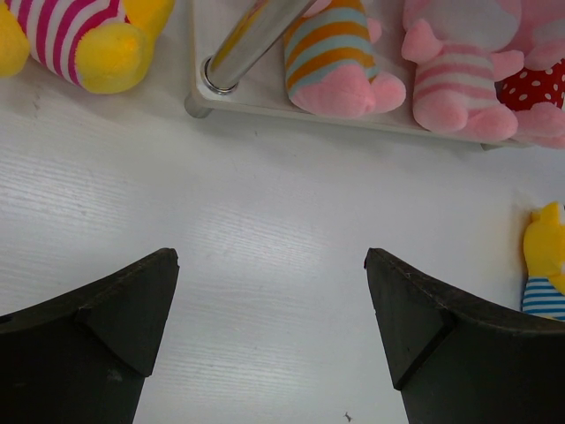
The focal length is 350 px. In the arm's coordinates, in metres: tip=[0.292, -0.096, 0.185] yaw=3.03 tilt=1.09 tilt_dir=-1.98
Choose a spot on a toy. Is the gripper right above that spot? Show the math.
Toy: pixel (97, 43)
Spot straight below the gripper: (179, 258)
Gap right in the picture: about -0.072 m
Gap up in the picture: about 0.130 m
Picture right, in the arm's axes = (cos(yaw), sin(yaw)) = (cos(3.03), sin(3.03)) = (-0.994, 0.111)
Picture up, in the arm's axes = (-sin(yaw), cos(yaw)) = (-0.111, -0.994)
Move = gap right * picture right + gap up * picture up = -0.072 * (-0.994, 0.111) + 0.130 * (-0.111, -0.994) = (0.057, -0.137) m
New position = tip + move = (0.292, -0.096) + (0.057, -0.137) = (0.349, -0.233) m
Distance to move = sqrt(0.057^2 + (-0.137)^2) = 0.148 m
Lined up (within 0.02 m)? 0.148 >= 0.02, so no
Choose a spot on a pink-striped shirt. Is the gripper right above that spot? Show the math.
Pink-striped shirt: pixel (54, 26)
Spot straight below the gripper: (179, 258)
Gap right in the picture: about -0.097 m
Gap up in the picture: about 0.143 m
Picture right, in the arm's axes = (cos(yaw), sin(yaw)) = (cos(3.03), sin(3.03)) = (-0.994, 0.111)
Picture up, in the arm's axes = (-sin(yaw), cos(yaw)) = (-0.111, -0.994)
Move = gap right * picture right + gap up * picture up = -0.097 * (-0.994, 0.111) + 0.143 * (-0.111, -0.994) = (0.081, -0.153) m
New position = tip + move = (0.292, -0.096) + (0.081, -0.153) = (0.373, -0.249) m
Distance to move = sqrt(0.081^2 + (-0.153)^2) = 0.173 m
Lined up (within 0.02 m)? 0.173 >= 0.02, so no
